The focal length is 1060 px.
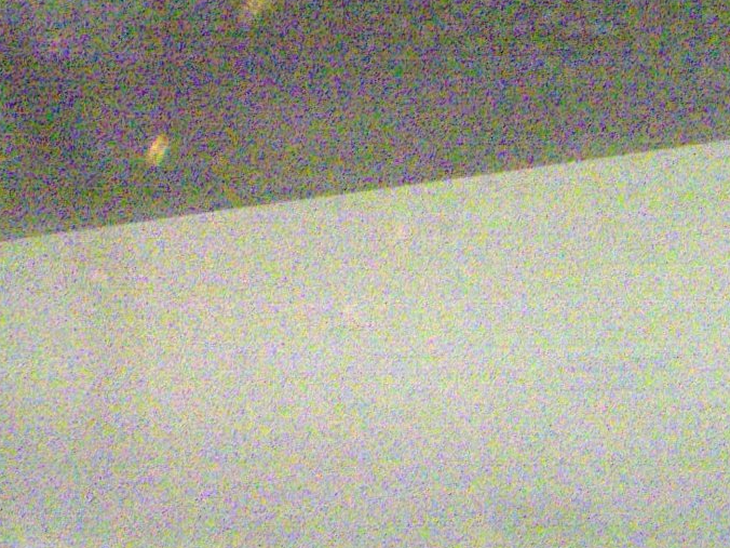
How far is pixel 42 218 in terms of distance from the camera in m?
10.5

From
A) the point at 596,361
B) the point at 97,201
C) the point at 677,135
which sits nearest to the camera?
the point at 677,135

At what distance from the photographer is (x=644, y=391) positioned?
21.8 ft

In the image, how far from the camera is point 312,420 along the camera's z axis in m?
8.53

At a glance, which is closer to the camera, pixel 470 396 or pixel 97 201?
pixel 470 396

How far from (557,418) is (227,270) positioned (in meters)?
3.31

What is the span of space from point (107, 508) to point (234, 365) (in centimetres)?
193

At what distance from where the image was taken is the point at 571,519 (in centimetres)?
680

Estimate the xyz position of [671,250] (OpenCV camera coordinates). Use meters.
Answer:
(1.92, -0.15, 6.50)

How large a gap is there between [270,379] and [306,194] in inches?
60.4

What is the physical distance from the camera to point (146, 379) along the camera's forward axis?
9.88m

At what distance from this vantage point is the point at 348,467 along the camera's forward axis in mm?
8186

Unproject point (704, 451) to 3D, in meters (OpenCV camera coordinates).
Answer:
(2.11, 1.05, 6.31)

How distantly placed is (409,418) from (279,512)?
145 cm

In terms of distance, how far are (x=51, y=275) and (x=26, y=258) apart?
359 mm

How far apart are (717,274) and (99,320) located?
606 centimetres

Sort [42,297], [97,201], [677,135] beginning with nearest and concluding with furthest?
[677,135] → [97,201] → [42,297]

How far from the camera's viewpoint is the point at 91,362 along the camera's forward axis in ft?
34.1

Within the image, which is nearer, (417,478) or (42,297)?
(417,478)

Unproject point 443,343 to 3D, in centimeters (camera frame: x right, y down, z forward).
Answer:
(58, 48, 770)

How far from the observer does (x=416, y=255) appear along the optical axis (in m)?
7.84

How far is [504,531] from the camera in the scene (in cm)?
714

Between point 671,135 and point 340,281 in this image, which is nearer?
point 671,135
